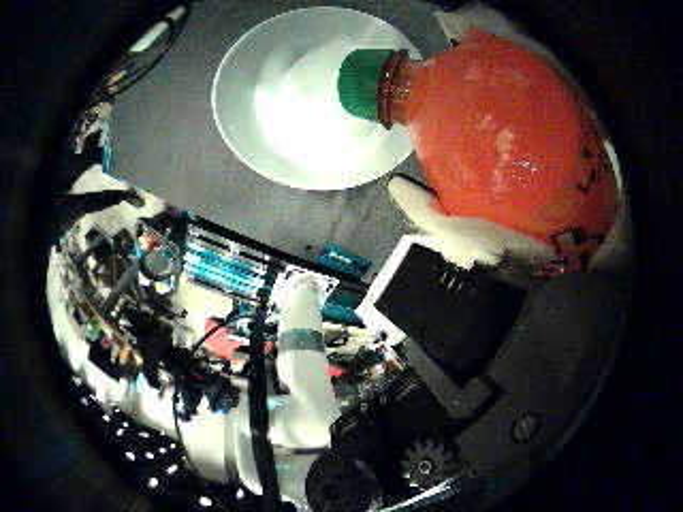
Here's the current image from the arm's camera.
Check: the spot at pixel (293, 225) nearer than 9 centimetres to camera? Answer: No.
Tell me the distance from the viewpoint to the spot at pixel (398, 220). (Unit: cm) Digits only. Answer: 23.6
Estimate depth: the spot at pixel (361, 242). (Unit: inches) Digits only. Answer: 9.8
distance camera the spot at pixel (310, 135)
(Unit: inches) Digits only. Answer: 6.2
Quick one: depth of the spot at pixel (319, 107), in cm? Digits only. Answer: 14.3
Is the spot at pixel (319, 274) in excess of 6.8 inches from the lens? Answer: Yes.
